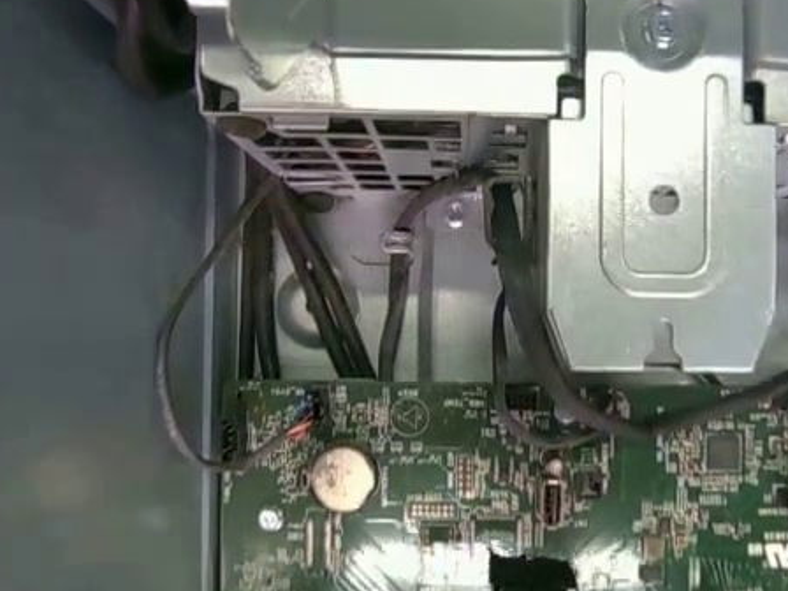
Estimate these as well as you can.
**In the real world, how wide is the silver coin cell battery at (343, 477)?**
21 mm

